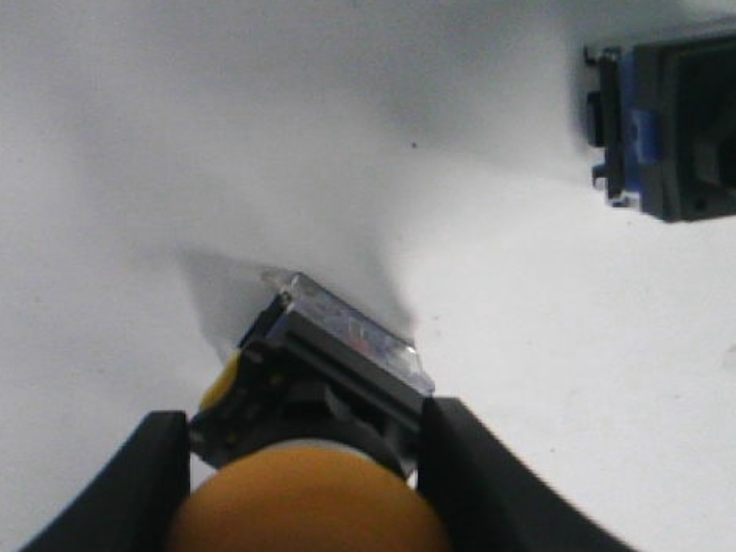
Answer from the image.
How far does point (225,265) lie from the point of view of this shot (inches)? 6.4
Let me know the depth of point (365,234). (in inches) 6.6
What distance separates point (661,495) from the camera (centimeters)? 18.9
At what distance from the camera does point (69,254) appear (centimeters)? 16.1
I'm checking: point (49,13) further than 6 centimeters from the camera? yes
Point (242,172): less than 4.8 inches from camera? no
